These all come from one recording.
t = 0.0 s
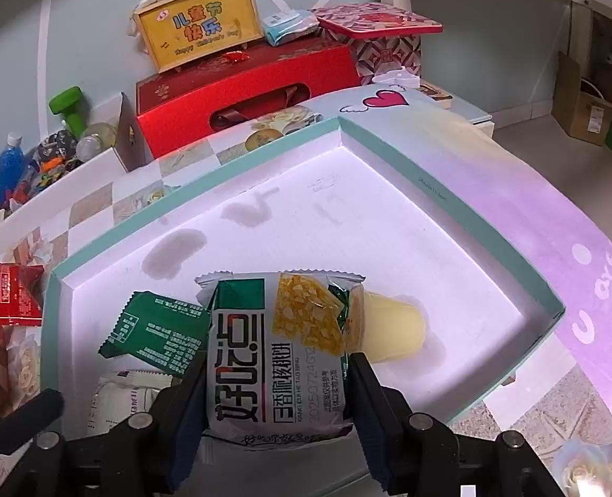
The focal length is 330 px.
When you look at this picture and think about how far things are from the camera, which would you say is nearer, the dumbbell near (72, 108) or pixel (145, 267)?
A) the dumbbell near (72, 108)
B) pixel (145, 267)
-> B)
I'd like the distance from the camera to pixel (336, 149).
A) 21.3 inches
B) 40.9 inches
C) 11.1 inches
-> C)
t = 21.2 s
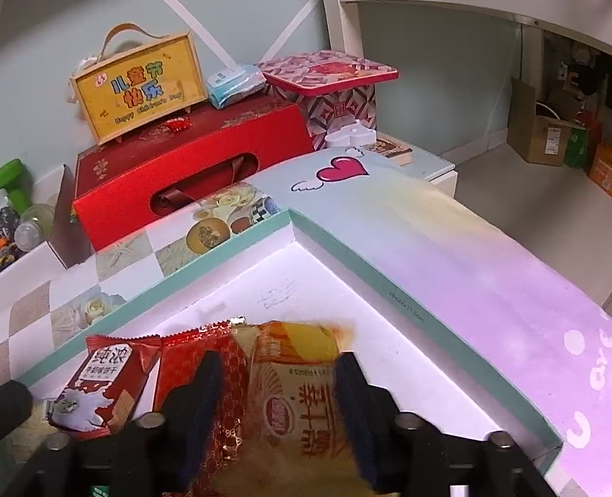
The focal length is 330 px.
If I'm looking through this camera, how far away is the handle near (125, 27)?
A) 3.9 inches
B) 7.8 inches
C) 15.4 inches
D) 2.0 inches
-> C)
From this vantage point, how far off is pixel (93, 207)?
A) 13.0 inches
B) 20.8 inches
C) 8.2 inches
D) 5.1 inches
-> A)
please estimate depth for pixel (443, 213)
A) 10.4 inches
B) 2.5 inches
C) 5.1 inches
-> A)
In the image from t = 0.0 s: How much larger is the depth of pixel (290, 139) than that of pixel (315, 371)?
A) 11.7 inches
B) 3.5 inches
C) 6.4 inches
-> C)
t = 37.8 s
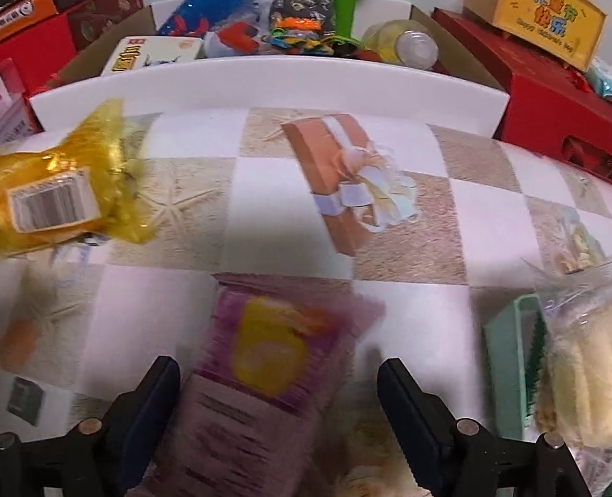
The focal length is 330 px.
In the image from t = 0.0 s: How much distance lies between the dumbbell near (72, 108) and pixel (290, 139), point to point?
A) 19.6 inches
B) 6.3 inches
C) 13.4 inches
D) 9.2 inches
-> A)
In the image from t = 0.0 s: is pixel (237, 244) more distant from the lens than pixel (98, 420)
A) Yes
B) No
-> A)
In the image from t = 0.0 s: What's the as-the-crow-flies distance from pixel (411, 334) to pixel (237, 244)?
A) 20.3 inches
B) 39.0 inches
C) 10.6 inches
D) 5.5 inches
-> D)
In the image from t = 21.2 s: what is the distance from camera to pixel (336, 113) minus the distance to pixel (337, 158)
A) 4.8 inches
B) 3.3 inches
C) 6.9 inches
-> C)
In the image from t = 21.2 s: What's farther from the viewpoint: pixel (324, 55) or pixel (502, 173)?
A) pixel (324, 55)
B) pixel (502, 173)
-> B)
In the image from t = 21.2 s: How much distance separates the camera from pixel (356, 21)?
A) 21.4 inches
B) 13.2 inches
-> A)
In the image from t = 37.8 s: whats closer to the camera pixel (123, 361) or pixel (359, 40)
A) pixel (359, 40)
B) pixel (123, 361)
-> B)
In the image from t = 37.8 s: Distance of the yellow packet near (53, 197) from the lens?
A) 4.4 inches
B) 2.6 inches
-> A)
